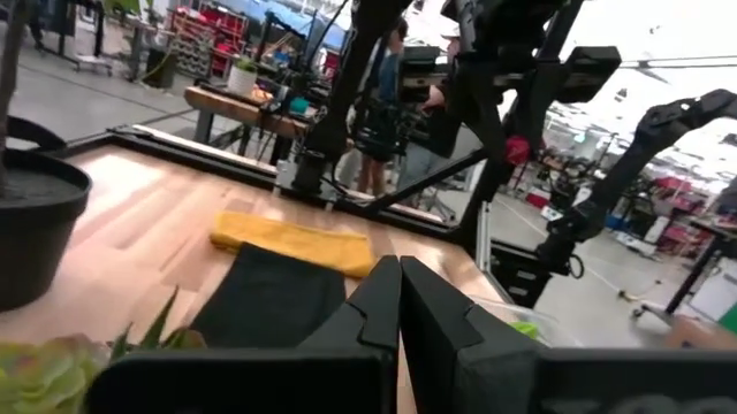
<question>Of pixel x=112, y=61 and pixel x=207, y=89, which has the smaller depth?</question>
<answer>pixel x=207, y=89</answer>
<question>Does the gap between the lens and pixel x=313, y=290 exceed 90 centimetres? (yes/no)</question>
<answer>no</answer>
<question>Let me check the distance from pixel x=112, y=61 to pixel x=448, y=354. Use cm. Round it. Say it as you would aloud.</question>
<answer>five hundred ninety-five centimetres</answer>
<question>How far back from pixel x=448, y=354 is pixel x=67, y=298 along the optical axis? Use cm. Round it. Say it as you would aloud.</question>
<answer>twenty-six centimetres</answer>
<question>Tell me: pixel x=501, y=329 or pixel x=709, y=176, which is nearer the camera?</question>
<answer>pixel x=501, y=329</answer>
